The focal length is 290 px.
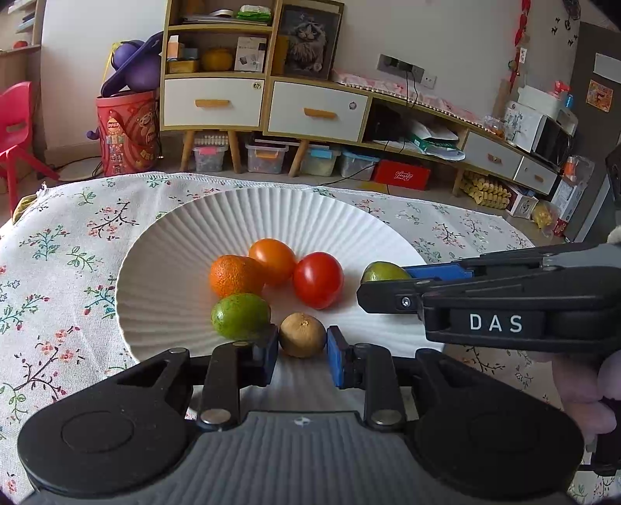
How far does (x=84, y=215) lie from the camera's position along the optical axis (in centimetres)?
22.8

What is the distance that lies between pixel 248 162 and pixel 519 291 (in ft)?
3.753

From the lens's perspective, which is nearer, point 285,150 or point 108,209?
point 108,209

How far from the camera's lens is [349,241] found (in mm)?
236

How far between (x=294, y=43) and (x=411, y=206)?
1.022m

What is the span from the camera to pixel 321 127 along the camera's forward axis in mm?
1004

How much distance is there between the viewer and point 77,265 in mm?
190

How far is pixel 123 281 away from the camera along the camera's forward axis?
14.7 cm

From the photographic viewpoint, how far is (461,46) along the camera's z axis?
1.000 metres

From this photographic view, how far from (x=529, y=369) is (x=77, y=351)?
360mm

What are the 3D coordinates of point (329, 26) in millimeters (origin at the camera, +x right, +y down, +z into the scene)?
(117, -1008, 906)

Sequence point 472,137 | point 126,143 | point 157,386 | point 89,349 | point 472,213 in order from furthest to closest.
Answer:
point 472,137 → point 126,143 → point 472,213 → point 89,349 → point 157,386

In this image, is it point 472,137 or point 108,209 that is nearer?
point 108,209

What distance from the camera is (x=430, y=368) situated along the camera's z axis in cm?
8.1

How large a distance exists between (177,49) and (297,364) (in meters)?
1.053

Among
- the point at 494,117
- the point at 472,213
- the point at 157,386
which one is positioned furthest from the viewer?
the point at 494,117

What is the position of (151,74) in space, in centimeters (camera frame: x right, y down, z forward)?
(-54.1, -68.6, 76.5)

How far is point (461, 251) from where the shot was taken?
0.325 metres

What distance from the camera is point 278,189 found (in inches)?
10.00

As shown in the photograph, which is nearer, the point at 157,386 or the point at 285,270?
the point at 157,386

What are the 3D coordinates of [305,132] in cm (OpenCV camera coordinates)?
(1.2, -50.3, 101.3)

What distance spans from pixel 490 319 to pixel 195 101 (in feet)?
3.482

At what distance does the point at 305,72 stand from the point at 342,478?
4.350ft
